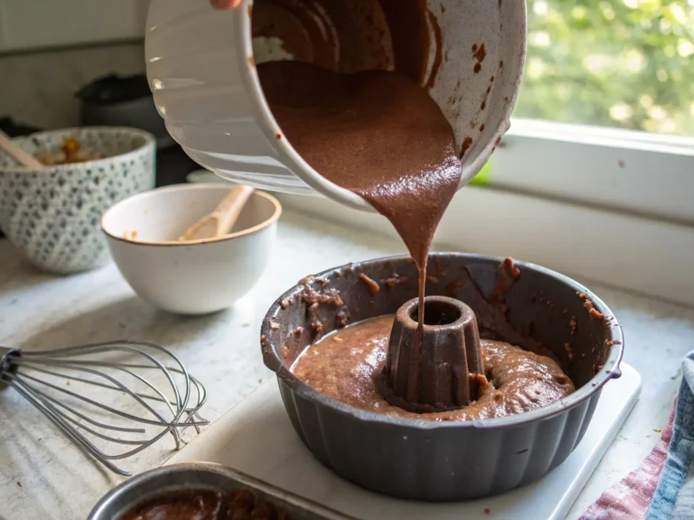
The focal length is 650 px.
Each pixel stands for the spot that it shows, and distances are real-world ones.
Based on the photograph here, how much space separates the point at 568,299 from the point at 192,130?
0.41 meters

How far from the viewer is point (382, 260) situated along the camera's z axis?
75cm

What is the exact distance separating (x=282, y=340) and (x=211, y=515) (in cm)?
18

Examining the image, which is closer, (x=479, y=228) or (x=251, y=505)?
(x=251, y=505)

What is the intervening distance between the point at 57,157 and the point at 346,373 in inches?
27.8

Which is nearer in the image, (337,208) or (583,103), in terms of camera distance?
(337,208)

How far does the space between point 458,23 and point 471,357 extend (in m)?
0.31

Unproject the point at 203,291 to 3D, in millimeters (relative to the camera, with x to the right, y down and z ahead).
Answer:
(-178, 39, 804)

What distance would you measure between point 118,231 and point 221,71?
48 centimetres

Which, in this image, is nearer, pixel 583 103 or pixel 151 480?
pixel 151 480

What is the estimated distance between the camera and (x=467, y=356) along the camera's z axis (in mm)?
615

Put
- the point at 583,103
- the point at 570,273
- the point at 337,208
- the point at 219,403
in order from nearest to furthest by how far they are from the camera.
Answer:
1. the point at 219,403
2. the point at 570,273
3. the point at 337,208
4. the point at 583,103

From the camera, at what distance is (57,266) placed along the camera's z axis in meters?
0.97

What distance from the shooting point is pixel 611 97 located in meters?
1.37

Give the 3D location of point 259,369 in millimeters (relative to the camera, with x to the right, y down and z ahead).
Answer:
(-102, 128, 754)

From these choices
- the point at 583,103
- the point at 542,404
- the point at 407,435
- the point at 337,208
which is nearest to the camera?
the point at 407,435

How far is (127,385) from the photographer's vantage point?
2.37 ft

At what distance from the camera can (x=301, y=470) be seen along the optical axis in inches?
22.7

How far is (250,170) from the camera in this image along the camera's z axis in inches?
19.9

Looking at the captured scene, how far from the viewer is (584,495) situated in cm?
56

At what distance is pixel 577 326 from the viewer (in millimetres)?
654

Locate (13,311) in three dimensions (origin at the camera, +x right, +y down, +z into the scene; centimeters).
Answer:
(-46, 7, 89)

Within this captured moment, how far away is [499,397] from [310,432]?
0.18 m
